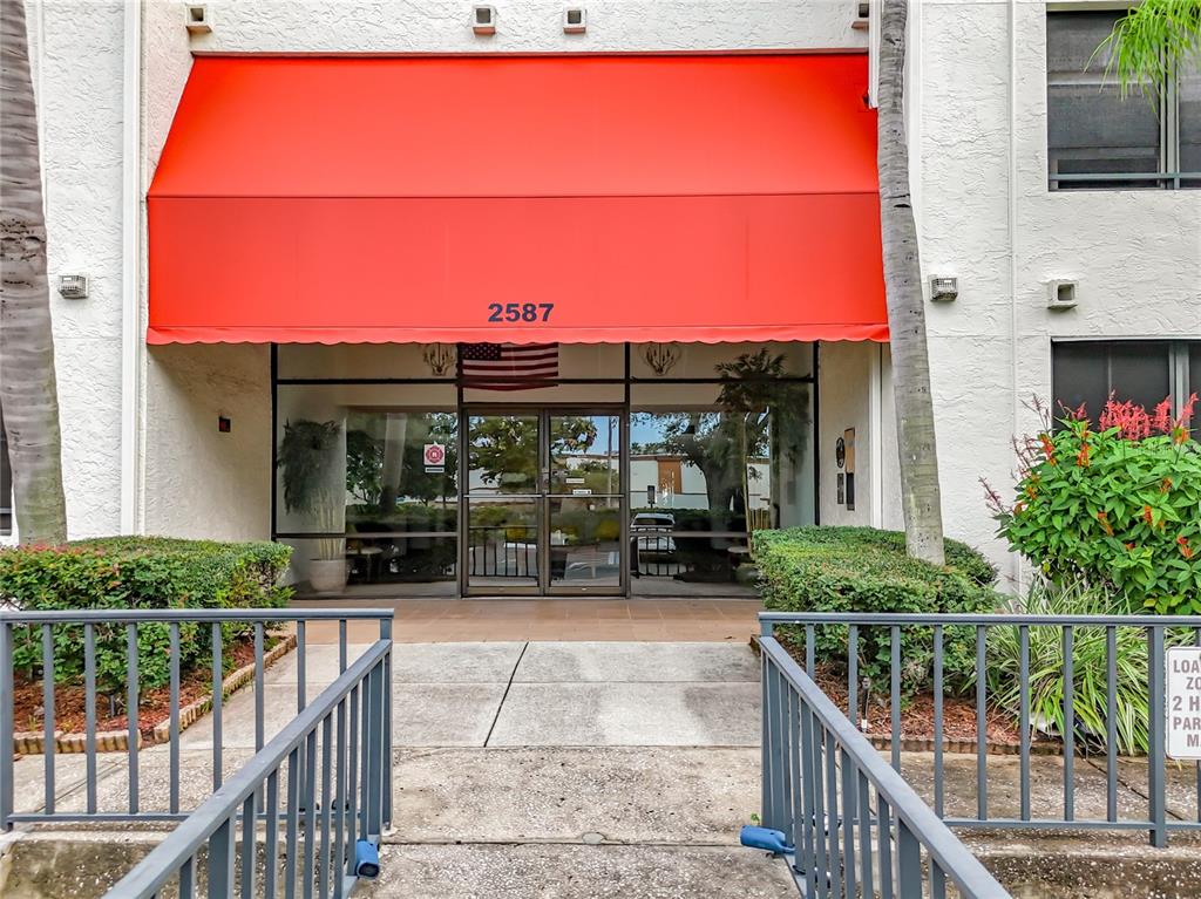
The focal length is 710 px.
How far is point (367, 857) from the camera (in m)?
3.074
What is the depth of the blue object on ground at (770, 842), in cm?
325.2
